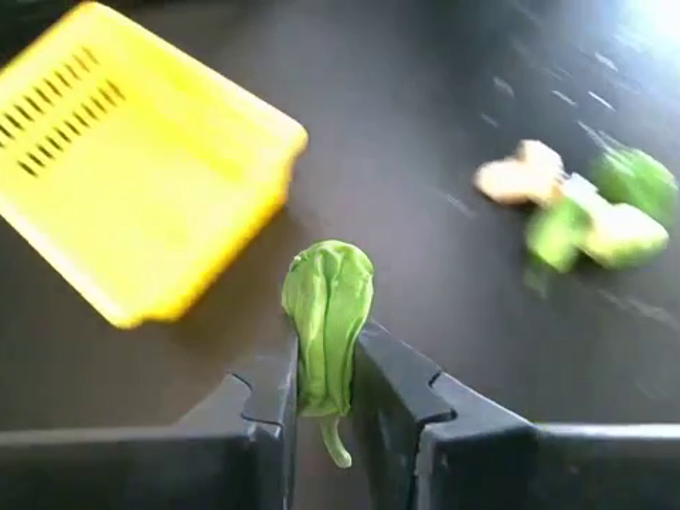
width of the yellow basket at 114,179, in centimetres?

14.8 centimetres

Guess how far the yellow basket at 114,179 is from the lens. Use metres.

0.263 metres

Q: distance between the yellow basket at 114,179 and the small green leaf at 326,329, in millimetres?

207 millimetres

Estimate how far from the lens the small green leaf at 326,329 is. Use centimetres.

9.7 centimetres

